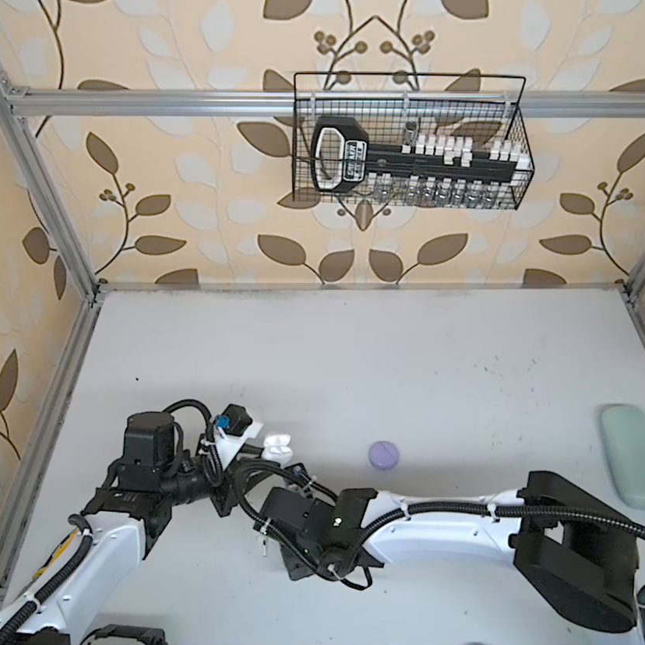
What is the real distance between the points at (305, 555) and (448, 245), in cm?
74.0
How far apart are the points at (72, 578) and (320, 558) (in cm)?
25.8
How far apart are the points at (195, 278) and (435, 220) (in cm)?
52.5
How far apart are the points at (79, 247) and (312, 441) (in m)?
0.637
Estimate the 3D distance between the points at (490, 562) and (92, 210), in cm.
97.7
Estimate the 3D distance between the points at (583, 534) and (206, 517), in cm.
46.7
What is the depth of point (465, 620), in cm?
82.1
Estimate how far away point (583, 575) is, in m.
0.480
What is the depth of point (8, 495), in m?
0.987
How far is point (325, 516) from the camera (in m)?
0.681
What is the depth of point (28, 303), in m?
1.049
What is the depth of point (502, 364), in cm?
109.6
